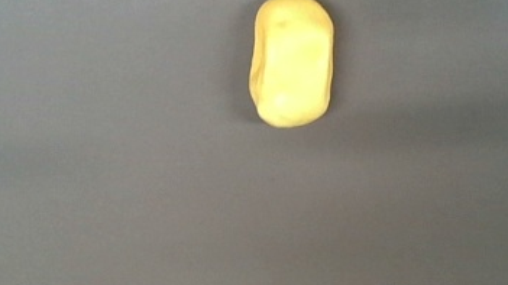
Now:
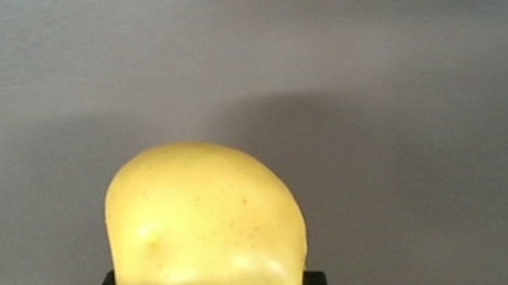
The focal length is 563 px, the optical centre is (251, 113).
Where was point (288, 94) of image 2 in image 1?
out of view
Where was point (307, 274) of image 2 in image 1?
on the gripper
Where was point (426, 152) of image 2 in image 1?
[462, 2]
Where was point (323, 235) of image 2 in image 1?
[403, 50]
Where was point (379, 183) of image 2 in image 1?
[435, 19]
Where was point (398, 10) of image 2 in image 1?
out of view
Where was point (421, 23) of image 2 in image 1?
out of view
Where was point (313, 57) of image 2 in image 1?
out of view
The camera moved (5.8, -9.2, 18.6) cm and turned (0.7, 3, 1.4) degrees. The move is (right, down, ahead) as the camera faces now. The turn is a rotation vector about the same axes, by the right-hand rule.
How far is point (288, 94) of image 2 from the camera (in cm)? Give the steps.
Match in image 1: out of view, so can't triangulate
Depth by eye: about 21.2 cm
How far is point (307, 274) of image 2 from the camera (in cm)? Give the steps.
Match in image 1: it moves with the camera, so can't triangulate
Depth by eye: about 15.6 cm
